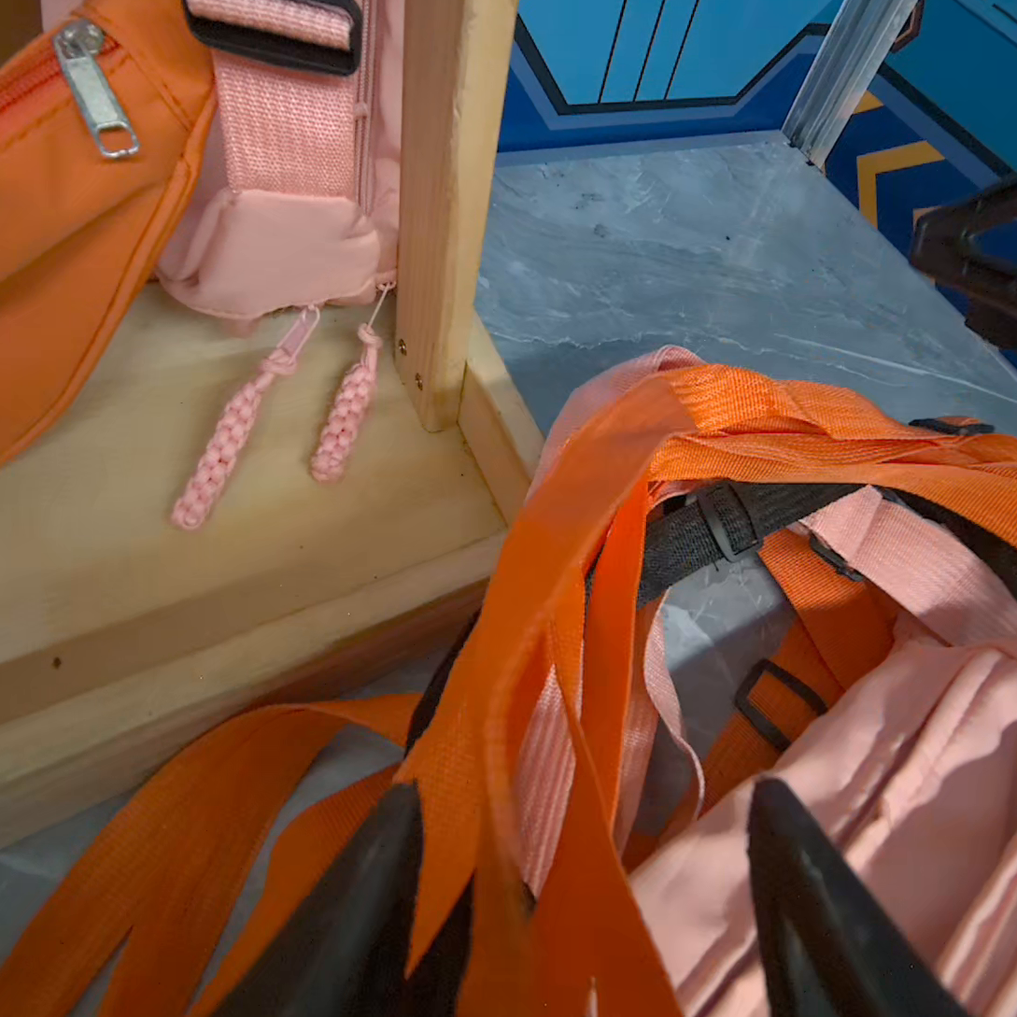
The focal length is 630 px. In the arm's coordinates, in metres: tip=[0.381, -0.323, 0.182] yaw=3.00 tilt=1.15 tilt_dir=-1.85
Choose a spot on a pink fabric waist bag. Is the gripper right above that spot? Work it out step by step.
Pink fabric waist bag: pixel (967, 775)
Where the gripper would land: (458, 908)
Gap right in the image ≈ 0.150 m
Gap up in the image ≈ 0.031 m
Image right, in the arm's axes = (cos(yaw), sin(yaw)) = (cos(3.00), sin(3.00)) = (-0.990, 0.141)
Image up, in the arm's axes = (-sin(yaw), cos(yaw)) = (-0.141, -0.990)
Move = gap right * image right + gap up * image up = 0.150 * (-0.990, 0.141) + 0.031 * (-0.141, -0.990) = (-0.153, -0.010) m
Goal = tip + move = (0.381, -0.323) + (-0.153, -0.010) = (0.228, -0.333) m
Length of the move = sqrt((-0.153)^2 + (-0.010)^2) = 0.153 m
Lined up (within 0.02 m)? 0.153 >= 0.02, so no
